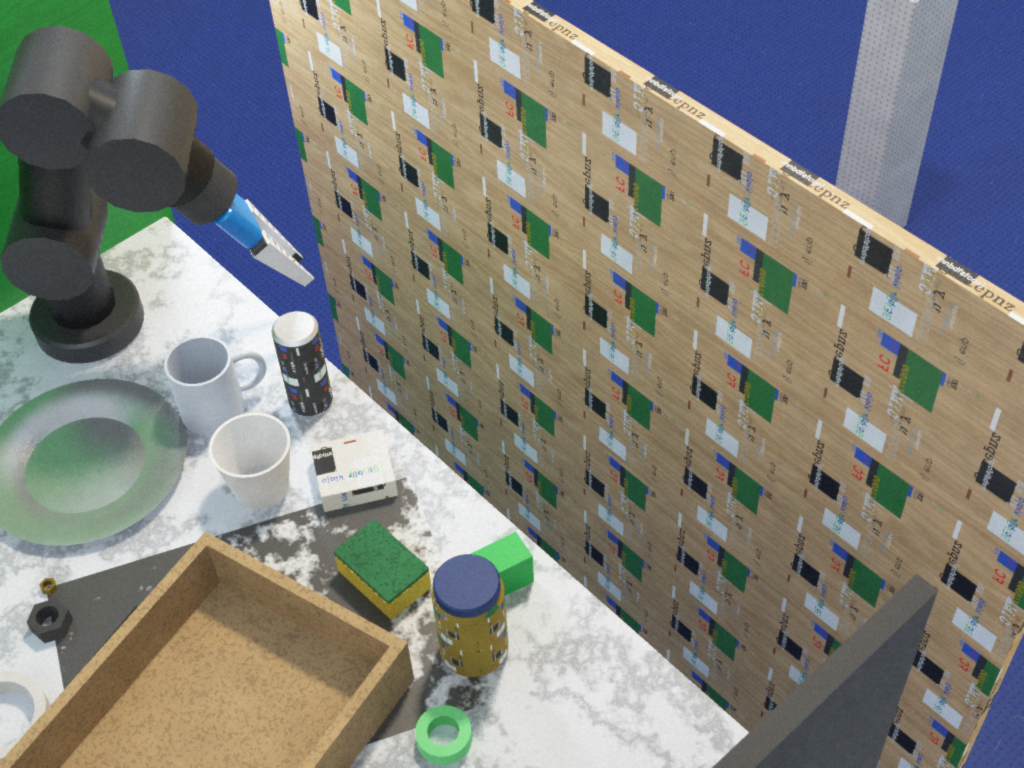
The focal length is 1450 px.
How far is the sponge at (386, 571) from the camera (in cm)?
157.9
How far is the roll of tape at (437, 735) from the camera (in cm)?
142.4
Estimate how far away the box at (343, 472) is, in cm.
160.5
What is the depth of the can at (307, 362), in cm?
167.6
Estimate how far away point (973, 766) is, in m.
2.401
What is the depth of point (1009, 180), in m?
3.292
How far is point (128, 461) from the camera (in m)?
1.688
